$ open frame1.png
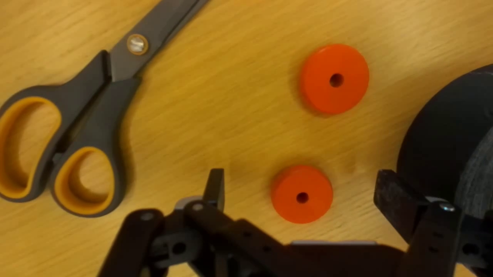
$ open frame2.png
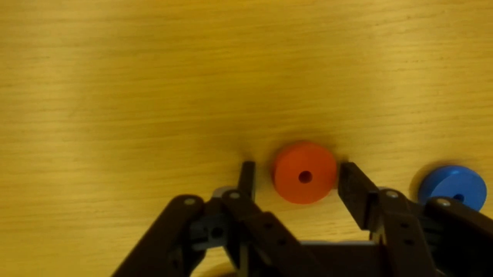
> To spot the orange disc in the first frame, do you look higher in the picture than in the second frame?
Yes.
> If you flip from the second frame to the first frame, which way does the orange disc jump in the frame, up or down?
Up.
